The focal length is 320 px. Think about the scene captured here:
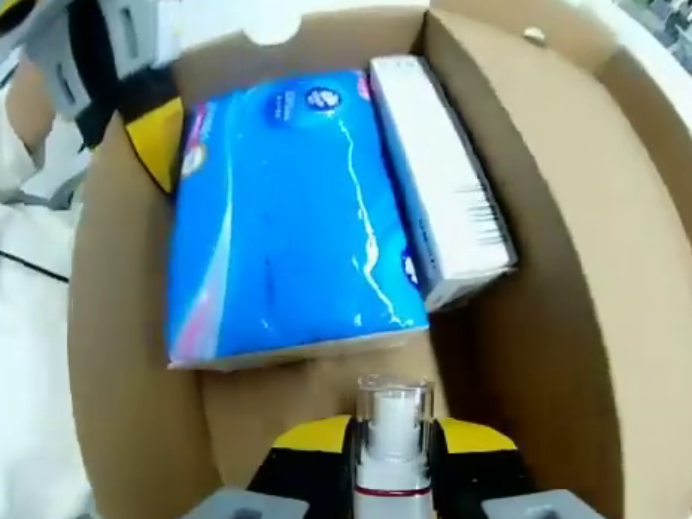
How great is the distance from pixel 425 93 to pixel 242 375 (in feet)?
0.539

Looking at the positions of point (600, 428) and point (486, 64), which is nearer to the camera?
point (600, 428)

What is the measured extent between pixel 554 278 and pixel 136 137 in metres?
0.183

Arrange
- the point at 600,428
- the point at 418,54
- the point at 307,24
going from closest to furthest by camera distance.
the point at 600,428, the point at 307,24, the point at 418,54

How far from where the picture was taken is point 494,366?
122 mm

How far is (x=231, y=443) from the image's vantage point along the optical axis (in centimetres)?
13.4

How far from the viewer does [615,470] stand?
4.8 cm

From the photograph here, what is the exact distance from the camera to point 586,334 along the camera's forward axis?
67 mm

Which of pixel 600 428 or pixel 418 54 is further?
pixel 418 54

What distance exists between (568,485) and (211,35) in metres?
0.244

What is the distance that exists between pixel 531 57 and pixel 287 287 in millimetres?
170

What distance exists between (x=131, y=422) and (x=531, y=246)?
0.529ft

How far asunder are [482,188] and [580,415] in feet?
0.290

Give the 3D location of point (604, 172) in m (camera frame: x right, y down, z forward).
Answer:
(0.105, -0.039, 0.094)

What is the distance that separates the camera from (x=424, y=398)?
105mm

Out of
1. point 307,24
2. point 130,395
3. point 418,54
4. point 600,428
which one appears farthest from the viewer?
point 418,54

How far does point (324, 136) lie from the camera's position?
0.439ft

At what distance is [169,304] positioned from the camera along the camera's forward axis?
110mm

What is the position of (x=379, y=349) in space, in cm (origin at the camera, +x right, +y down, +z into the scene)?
(1.6, 4.4, 14.7)

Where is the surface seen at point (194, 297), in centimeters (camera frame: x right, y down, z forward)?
(-5.8, 1.3, 10.9)

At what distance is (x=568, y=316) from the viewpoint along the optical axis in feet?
0.245

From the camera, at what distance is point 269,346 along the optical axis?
10.2cm
